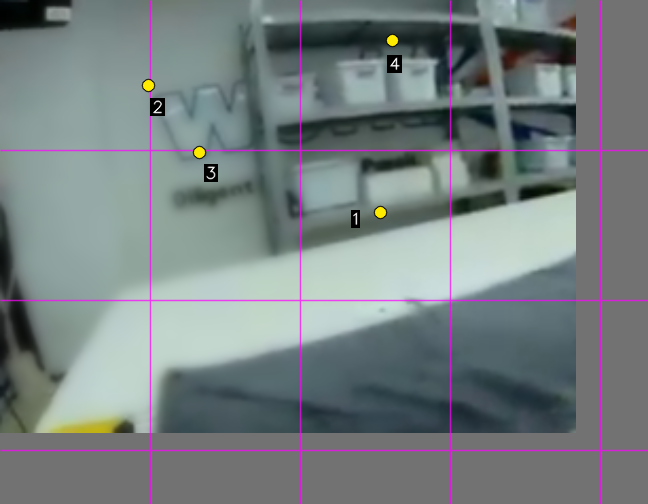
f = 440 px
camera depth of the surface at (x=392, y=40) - 2.80 meters
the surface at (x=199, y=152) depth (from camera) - 2.73 meters
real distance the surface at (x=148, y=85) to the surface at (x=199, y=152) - 0.57 meters
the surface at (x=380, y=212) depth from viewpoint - 2.49 meters
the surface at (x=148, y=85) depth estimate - 2.62 meters
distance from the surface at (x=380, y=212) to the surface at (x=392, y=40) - 1.27 meters
